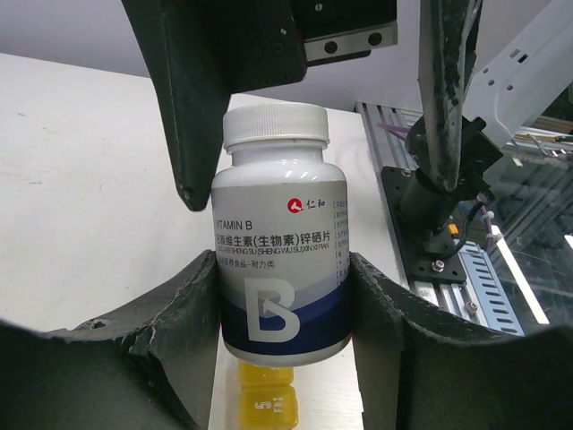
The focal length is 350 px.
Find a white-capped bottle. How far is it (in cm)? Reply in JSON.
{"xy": [279, 202], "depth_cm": 10.8}
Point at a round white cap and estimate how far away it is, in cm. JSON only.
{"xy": [267, 121], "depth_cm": 11.2}
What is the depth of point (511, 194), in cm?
54.1
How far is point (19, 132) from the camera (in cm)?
44.2
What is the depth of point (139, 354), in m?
0.065
